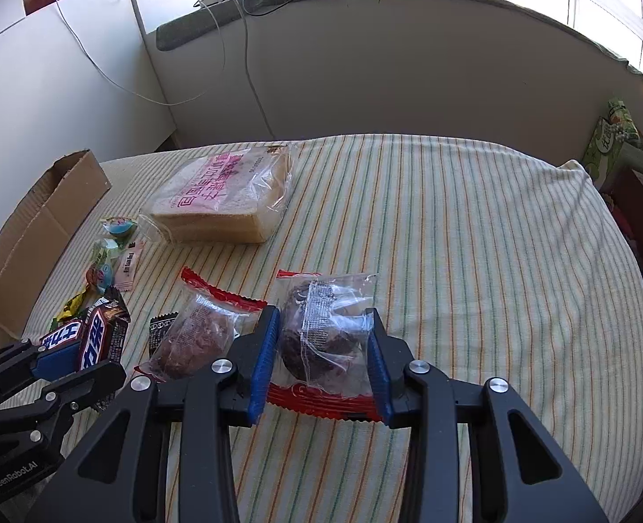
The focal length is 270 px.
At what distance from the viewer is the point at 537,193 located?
0.181 metres

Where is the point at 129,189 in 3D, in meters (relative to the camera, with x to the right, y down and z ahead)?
(-0.232, -0.083, 0.262)

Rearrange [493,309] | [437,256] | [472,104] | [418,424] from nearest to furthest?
[418,424]
[493,309]
[437,256]
[472,104]

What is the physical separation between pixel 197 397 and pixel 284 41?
23.69 inches

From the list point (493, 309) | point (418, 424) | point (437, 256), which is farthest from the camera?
point (437, 256)

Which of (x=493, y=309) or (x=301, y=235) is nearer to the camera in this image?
(x=493, y=309)

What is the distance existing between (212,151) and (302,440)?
291mm

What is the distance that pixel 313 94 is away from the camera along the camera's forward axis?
0.515 m

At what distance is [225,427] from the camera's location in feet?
0.198

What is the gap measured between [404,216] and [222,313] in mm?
135

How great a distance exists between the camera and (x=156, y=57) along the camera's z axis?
0.457 meters

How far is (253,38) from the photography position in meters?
0.418

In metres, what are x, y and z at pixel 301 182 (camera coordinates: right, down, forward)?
(-0.017, -0.066, 0.223)

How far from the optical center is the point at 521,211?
17.5 centimetres

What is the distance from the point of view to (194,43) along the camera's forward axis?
0.431 m

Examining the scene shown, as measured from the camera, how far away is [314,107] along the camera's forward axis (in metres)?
0.542

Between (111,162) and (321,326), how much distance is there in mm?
447

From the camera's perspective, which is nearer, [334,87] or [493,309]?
[493,309]

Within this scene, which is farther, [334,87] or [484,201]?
[334,87]

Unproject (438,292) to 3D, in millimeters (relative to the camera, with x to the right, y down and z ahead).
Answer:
(68, 19, 150)

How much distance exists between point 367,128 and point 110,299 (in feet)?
1.930

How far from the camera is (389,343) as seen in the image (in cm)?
9.4

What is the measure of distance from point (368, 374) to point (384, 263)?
86mm
